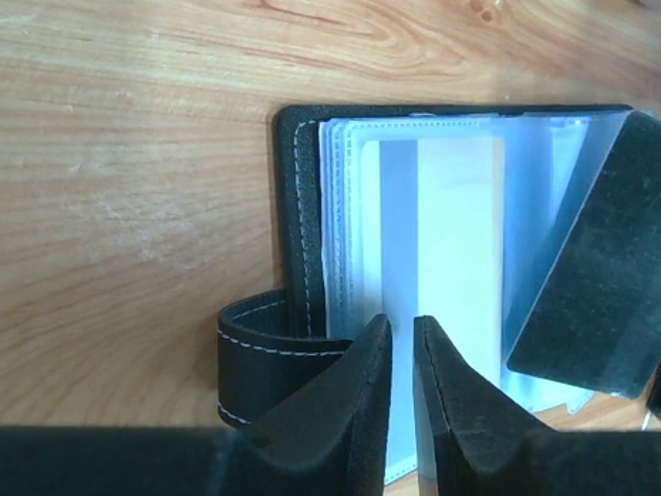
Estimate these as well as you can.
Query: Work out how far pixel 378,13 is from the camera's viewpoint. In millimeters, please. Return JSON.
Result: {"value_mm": 152}
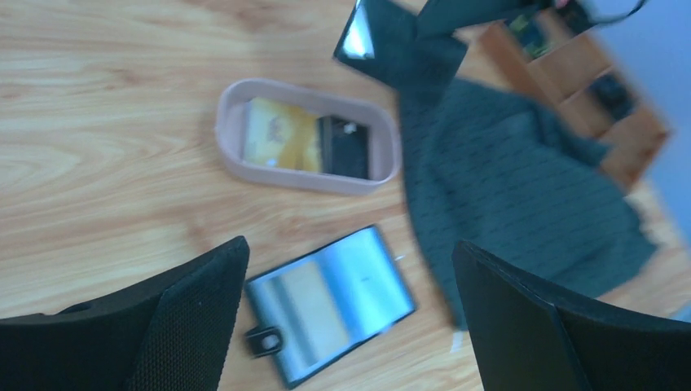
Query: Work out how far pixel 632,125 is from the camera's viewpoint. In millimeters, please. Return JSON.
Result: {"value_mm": 631}
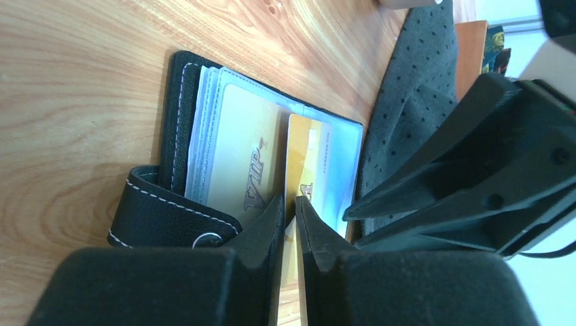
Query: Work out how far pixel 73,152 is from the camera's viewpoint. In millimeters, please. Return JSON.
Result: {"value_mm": 84}
